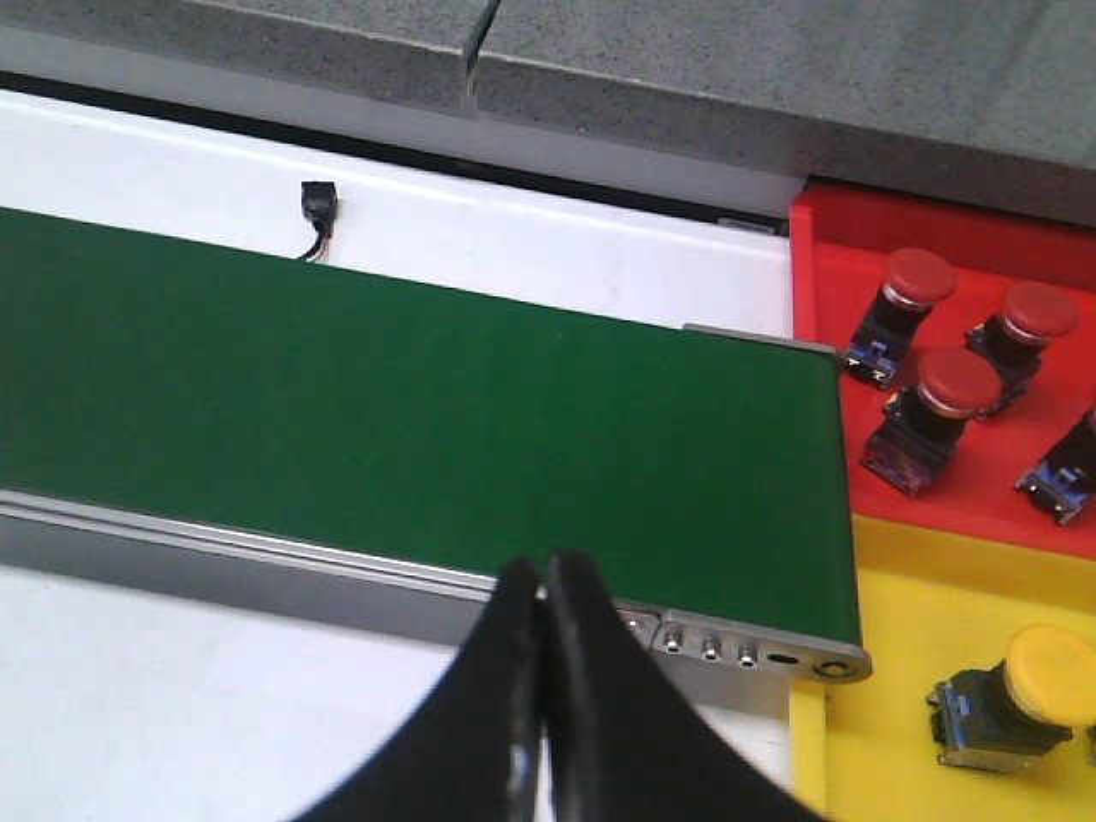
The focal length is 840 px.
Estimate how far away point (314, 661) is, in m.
0.36
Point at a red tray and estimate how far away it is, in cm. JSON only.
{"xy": [846, 226], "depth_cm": 55.5}
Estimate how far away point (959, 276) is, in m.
0.56
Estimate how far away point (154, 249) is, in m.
0.41
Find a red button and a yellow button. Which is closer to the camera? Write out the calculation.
Red button: pixel (918, 274), depth ≈ 44.0 cm
Yellow button: pixel (1048, 663), depth ≈ 30.9 cm
Depths: 30.9 < 44.0
Closer: yellow button
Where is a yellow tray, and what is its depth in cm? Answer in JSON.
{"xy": [946, 598], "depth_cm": 40.7}
